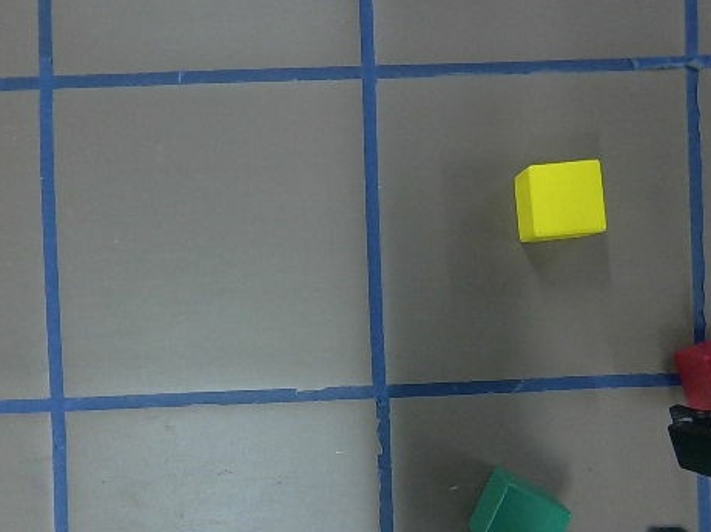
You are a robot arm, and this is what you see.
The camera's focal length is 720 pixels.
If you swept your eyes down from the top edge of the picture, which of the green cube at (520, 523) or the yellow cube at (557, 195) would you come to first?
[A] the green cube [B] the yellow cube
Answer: B
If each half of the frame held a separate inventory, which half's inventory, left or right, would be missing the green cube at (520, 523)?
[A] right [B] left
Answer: B
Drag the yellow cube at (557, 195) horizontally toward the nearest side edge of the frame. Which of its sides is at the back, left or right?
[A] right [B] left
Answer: B
